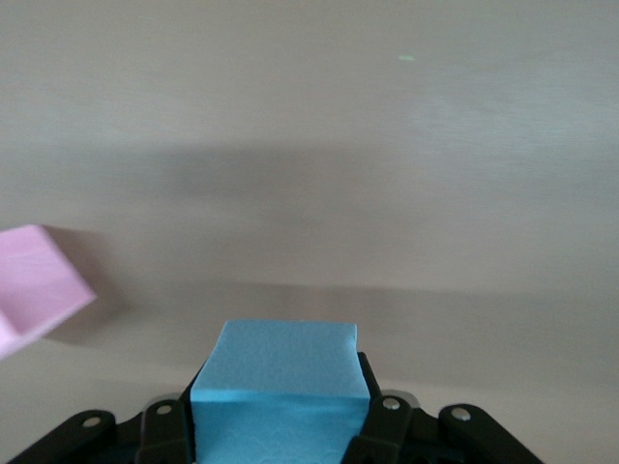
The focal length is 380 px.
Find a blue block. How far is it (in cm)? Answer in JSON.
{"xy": [280, 395], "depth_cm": 12.2}
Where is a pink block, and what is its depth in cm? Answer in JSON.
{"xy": [44, 290], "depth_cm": 23.0}
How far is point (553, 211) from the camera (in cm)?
20.4
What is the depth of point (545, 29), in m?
0.187
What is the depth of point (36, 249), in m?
0.241
